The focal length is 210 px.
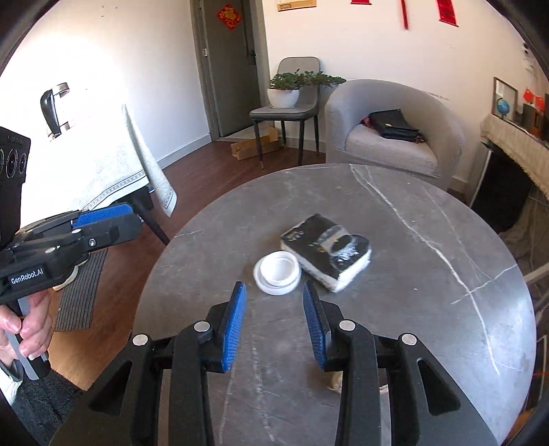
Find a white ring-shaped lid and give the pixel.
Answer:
(277, 272)

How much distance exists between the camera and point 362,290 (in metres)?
0.17

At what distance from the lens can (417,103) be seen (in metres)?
0.89

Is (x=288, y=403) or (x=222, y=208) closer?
(x=288, y=403)

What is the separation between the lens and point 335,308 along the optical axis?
9.6 centimetres

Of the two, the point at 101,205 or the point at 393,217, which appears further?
the point at 101,205

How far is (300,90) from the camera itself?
4.122 feet

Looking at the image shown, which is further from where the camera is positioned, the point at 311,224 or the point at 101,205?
the point at 101,205

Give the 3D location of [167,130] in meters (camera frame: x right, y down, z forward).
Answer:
(-1.066, -1.008, 1.747)

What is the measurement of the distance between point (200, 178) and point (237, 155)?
402 millimetres

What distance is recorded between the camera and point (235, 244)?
0.745 ft

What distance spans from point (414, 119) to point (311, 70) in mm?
781

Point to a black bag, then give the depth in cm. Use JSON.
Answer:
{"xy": [395, 125], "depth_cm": 92.0}

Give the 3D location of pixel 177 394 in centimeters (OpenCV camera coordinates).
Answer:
(-2.9, 4.9, 4.4)

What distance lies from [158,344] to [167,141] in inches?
87.61

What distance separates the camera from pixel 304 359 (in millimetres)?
132

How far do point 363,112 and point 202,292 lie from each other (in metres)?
1.36

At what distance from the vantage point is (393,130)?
90.2 cm

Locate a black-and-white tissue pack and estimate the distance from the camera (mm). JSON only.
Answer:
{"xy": [326, 256], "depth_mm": 172}

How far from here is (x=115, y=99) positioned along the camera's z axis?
40.3 centimetres
